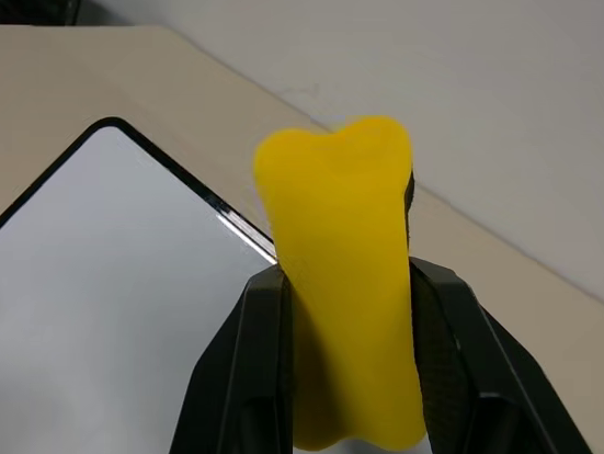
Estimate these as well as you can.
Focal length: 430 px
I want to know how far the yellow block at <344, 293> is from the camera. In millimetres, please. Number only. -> 86
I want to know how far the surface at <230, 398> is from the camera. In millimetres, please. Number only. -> 62
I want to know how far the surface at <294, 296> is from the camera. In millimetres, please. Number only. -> 88
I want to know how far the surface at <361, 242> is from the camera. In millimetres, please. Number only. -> 83
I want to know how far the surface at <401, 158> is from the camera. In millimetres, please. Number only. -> 92
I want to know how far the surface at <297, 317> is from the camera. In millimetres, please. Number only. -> 89
